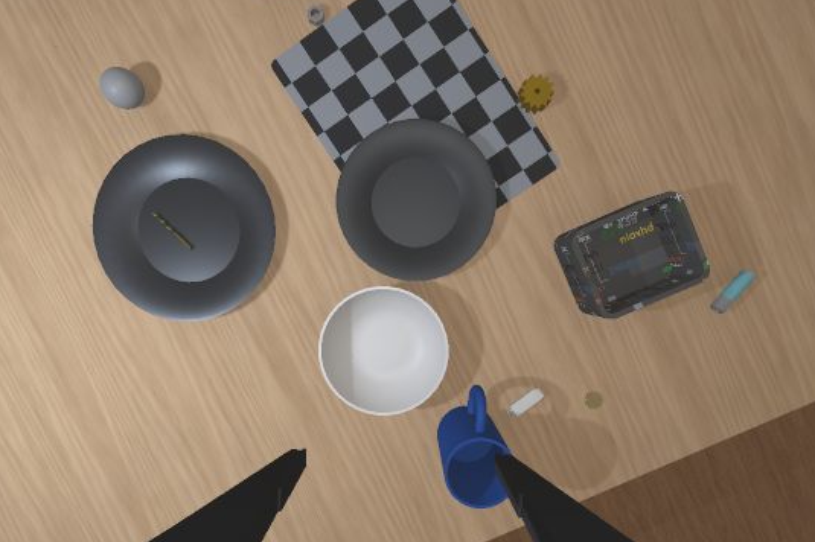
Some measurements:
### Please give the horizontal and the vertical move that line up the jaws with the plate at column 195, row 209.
left by 22.9cm, then up by 15.6cm

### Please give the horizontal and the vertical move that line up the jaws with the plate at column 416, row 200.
right by 1.6cm, then up by 16.4cm

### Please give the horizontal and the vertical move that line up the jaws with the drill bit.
left by 25.3cm, then up by 13.1cm

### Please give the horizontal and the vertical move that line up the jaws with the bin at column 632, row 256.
right by 25.2cm, then up by 10.3cm

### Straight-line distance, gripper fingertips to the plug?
33.7cm

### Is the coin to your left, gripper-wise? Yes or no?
no

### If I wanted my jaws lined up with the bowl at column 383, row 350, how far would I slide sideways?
left by 2.2cm

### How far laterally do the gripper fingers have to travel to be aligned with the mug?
right by 8.2cm

